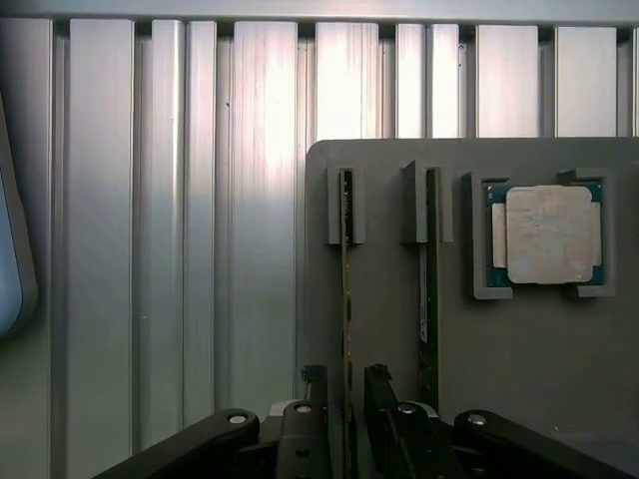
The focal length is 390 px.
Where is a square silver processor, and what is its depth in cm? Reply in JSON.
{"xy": [553, 241], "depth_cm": 17.1}
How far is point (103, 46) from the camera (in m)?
0.19
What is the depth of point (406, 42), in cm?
19.4
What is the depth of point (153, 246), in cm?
19.0
